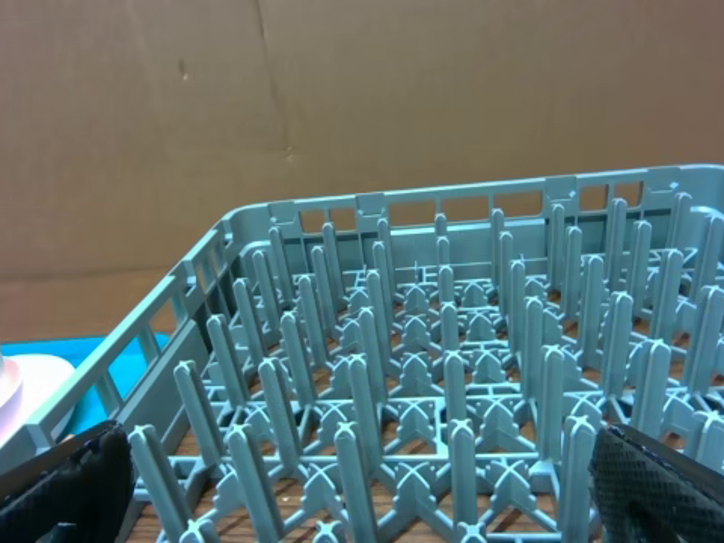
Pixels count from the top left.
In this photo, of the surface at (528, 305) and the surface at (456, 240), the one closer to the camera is the surface at (528, 305).
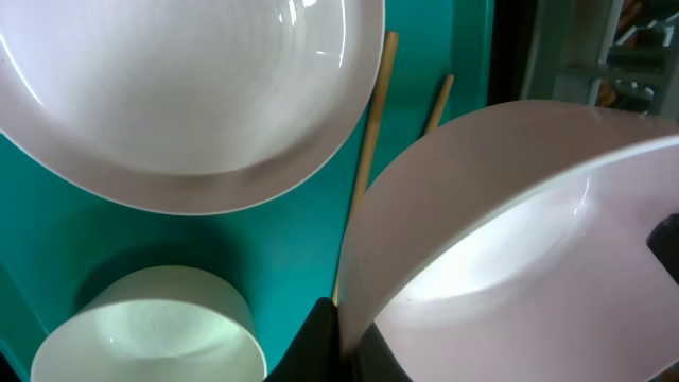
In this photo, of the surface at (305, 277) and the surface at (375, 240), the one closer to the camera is the surface at (375, 240).
